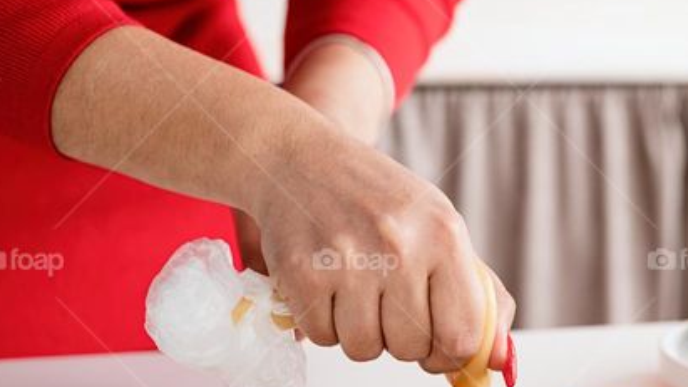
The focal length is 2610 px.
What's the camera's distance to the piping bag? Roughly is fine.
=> 1.4 metres
